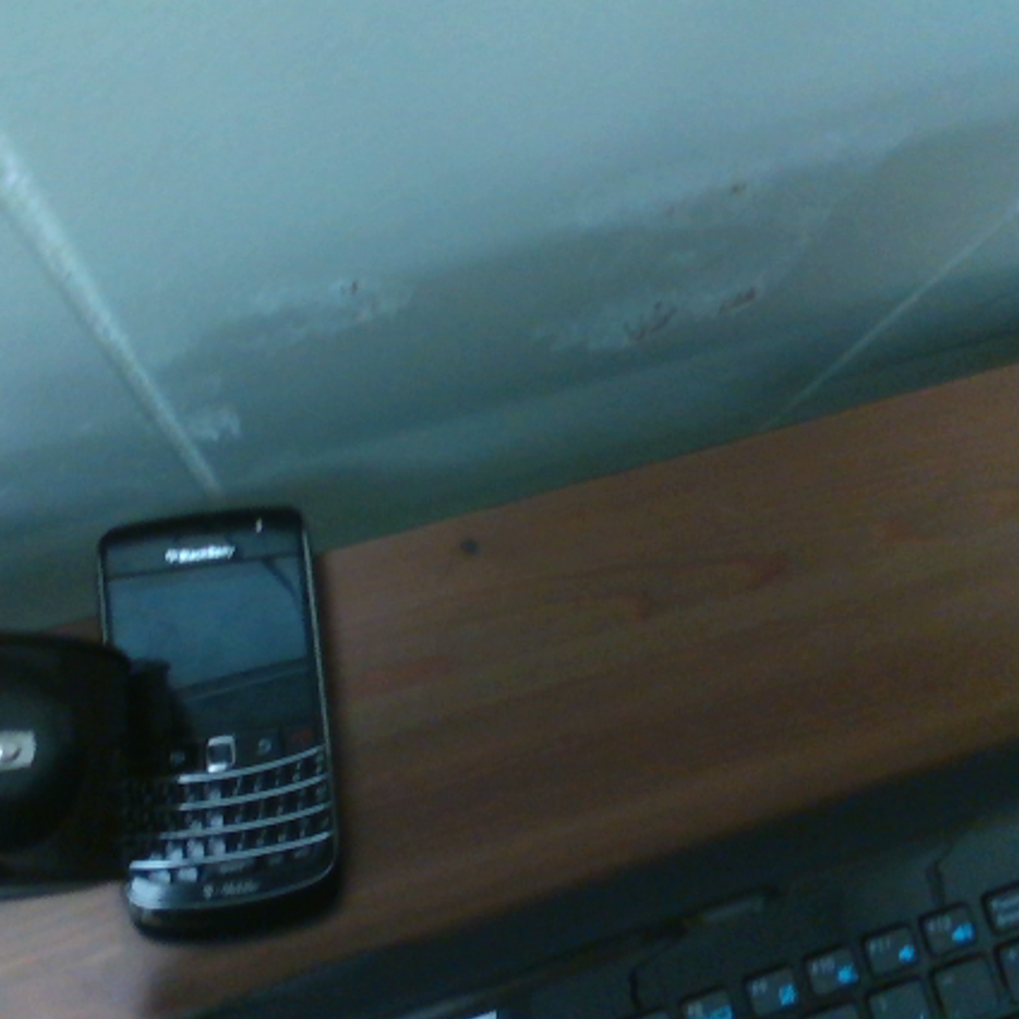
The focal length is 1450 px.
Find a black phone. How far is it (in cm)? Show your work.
Location: (231, 828)
Edge pixels: (202, 516), (238, 932)
Apparent span = sqrt((238 - 202)^2 + (932 - 516)^2) = 418 px
Physical span: about 11.3 cm
Depth = focal length * physical span / apparent span = 1450 * 11.3 / 418 = 39.2 cm
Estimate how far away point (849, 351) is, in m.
0.523
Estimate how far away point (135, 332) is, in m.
0.310
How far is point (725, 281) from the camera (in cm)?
39.4
